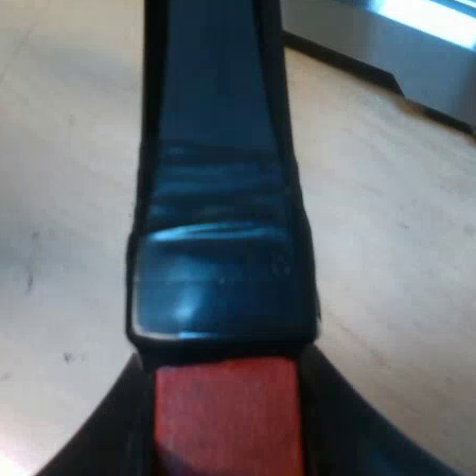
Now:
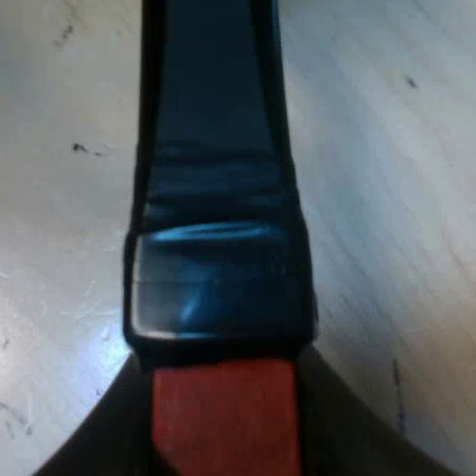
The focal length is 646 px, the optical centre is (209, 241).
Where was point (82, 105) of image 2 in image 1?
[63, 332]
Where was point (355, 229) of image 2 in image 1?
hidden
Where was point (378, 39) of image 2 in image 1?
hidden
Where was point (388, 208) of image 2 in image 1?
hidden
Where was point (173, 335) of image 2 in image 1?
moved
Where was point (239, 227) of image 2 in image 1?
moved
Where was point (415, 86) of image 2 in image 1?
hidden
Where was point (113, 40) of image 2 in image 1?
[67, 279]
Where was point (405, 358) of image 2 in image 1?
hidden
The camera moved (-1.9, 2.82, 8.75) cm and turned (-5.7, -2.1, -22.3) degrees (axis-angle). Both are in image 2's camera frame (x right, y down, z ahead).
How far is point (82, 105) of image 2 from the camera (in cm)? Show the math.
Same point in image 1: (63, 332)
Lens distortion: small
Without the rotation = (63, 332) rotated by (5.7, 2.1, 22.3) degrees = (77, 212)
Parallax in y = 212 - 105 = 107 px
Pixels from centre = 212 - 241 = -29 px
Depth = (focal length * move down - pixels from centre * move ahead) / parallax = (646 * 2.82 - (-29) * 8.75) / 107 = (1821.72 - (-253.75)) / 107 = 2075.47 / 107 = 19.4 cm
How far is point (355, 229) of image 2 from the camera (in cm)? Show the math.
Same point in image 1: hidden, so can't triangulate
Depth: about 19.1 cm
